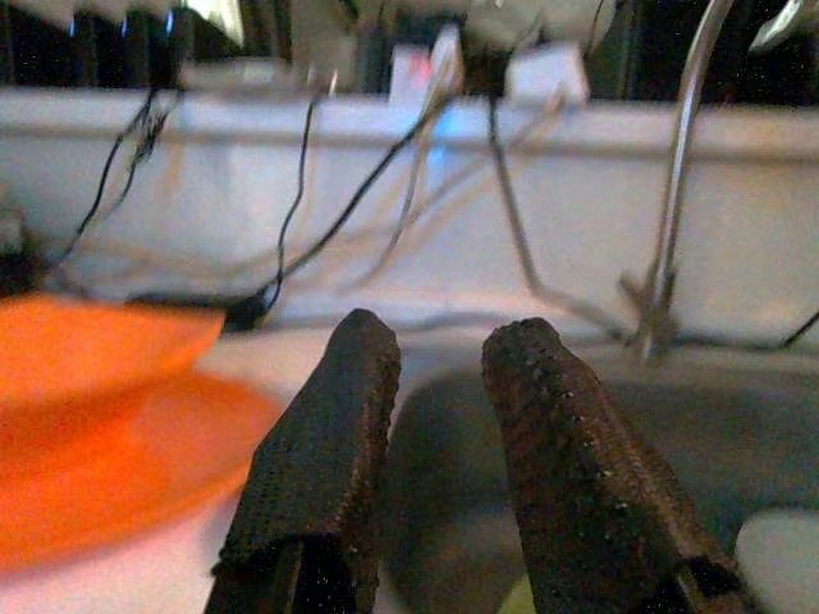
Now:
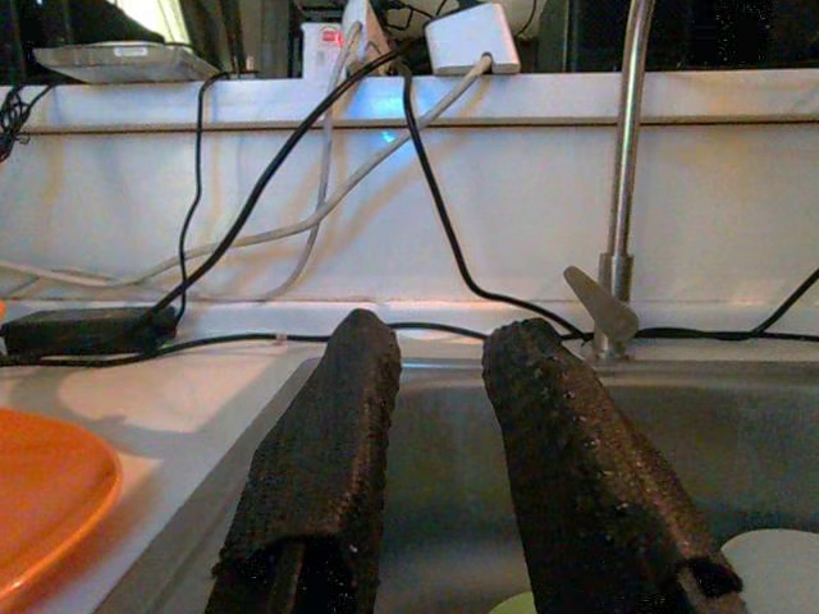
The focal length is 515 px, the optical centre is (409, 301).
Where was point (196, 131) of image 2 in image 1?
[302, 140]
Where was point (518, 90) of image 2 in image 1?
[586, 120]
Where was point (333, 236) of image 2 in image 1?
[411, 237]
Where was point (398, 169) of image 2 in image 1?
[474, 183]
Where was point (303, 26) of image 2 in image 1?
[394, 51]
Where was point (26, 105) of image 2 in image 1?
[161, 116]
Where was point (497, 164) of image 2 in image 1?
[560, 183]
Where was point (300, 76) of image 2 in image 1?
[388, 96]
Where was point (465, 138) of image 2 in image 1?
[533, 159]
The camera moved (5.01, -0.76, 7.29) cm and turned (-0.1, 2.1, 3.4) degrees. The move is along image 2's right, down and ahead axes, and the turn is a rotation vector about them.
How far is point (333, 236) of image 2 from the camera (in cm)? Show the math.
Match in image 1: (411, 237)
Lens distortion: small
With the camera's turn undone = (411, 237) rotated by (0.1, -2.1, -3.4) degrees = (388, 237)
Shift in x = 388 - 333 = 55 px
Pixels from centre = 388 - 409 = -21 px
Depth = (focal length * move right - pixels from centre * move ahead) / shift = (515 * 5.01 - (-21) * 7.29) / 55 = (2580.15 - (-153.09)) / 55 = 2733.24 / 55 = 49.7 cm
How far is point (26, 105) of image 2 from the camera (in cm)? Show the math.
Match in image 1: (161, 116)
Lens distortion: small
With the camera's turn undone = (161, 116) rotated by (0.1, -2.1, -3.4) degrees = (126, 127)
Shift in x = 126 - 26 = 100 px
Pixels from centre = 126 - 409 = -283 px
Depth = (focal length * move right - pixels from centre * move ahead) / shift = (515 * 5.01 - (-283) * 7.29) / 100 = (2580.15 - (-2063.07)) / 100 = 4643.22 / 100 = 46.4 cm
